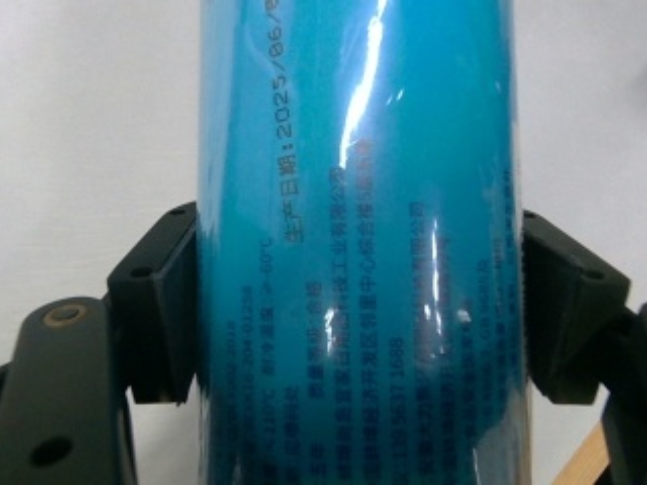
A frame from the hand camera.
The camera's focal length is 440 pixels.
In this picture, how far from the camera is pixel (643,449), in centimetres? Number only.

6.6

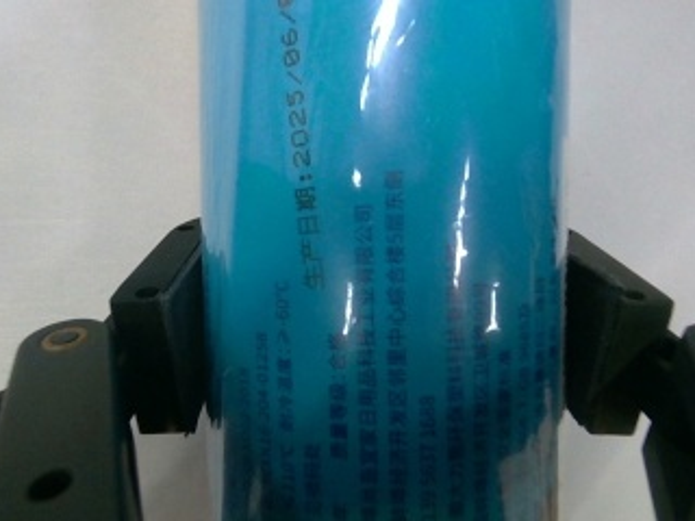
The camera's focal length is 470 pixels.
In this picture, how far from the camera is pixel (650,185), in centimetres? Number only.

11.8

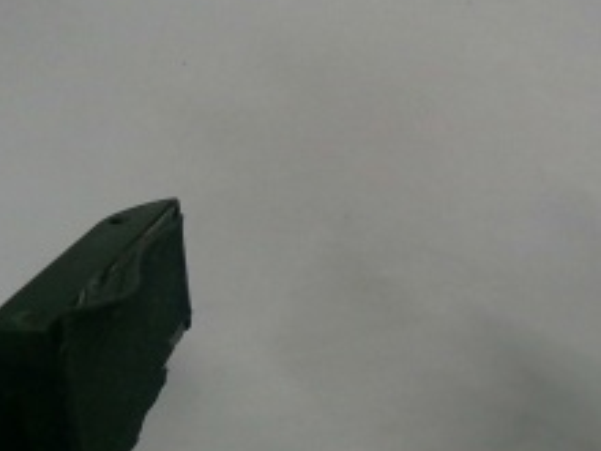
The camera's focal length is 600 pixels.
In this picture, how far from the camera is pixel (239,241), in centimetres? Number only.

13.7

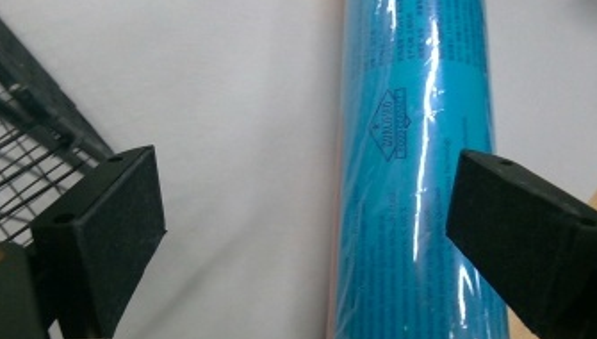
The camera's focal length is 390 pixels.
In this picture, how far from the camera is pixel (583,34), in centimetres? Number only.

22.6

